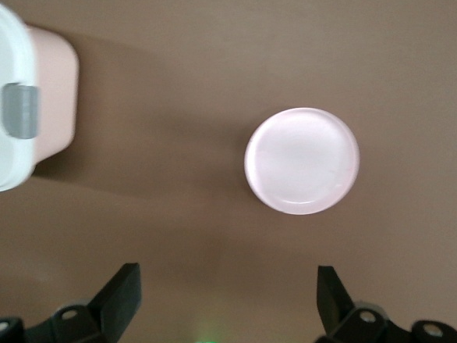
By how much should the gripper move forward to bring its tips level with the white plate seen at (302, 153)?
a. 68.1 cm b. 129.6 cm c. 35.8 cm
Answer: c
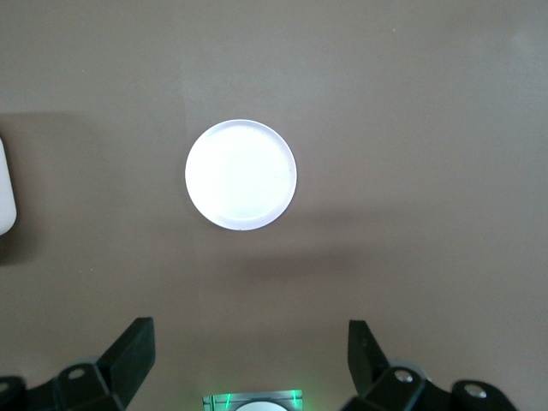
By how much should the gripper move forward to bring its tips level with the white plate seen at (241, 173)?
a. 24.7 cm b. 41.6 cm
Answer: b
